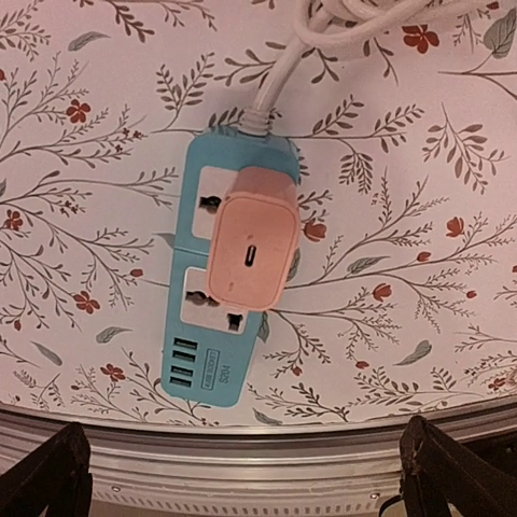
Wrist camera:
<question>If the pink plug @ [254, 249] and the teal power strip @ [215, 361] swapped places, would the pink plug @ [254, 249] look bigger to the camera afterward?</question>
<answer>no</answer>
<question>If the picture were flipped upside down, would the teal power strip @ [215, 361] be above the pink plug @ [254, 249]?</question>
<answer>yes</answer>
